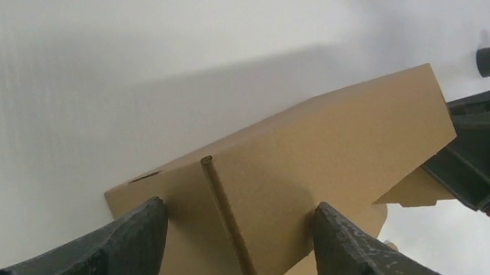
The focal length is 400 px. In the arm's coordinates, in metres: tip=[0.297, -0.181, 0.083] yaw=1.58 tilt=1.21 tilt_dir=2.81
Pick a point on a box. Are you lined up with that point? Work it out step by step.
Box: at (332, 151)
Where the gripper would land if lowered straight down: (238, 205)
Offset right in the image ≈ 0.029 m
Offset up in the image ≈ 0.022 m
Image right, in the arm's axes = (cos(yaw), sin(yaw)) = (cos(1.58), sin(1.58)) = (-0.009, 1.000)
Image up, in the arm's axes = (-sin(yaw), cos(yaw)) = (-1.000, -0.009)
Move = offset right × image right + offset up × image up = 0.029 × (-0.009, 1.000) + 0.022 × (-1.000, -0.009) = (-0.022, 0.029) m
Target = tip + move = (0.297, -0.181) + (-0.022, 0.029) = (0.275, -0.152) m
Distance to move = √((-0.022)² + 0.029²) = 0.036 m
Lined up (within 0.02 m)? 0.036 ≥ 0.02, so no
